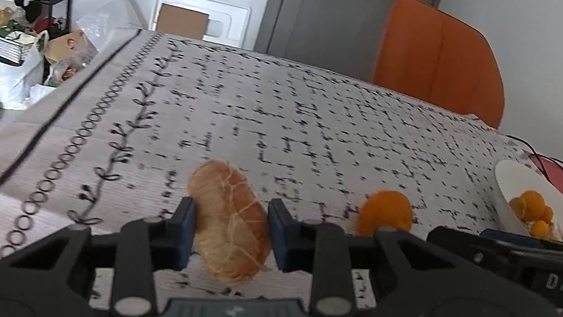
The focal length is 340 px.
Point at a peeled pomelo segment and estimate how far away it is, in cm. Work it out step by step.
Location: (231, 228)
Endpoints: (221, 160), (238, 284)
Size in pixels = sqrt((238 - 221)^2 + (284 - 160)^2) = 125 px
Physical size ≈ 5.1 cm
Depth = focal length * physical size / size in pixels = 340 * 5.1 / 125 = 13.9 cm
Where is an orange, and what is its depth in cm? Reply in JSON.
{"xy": [385, 212], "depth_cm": 21.6}
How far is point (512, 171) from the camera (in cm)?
32.1
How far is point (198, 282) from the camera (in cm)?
17.1
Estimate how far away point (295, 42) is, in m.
1.72
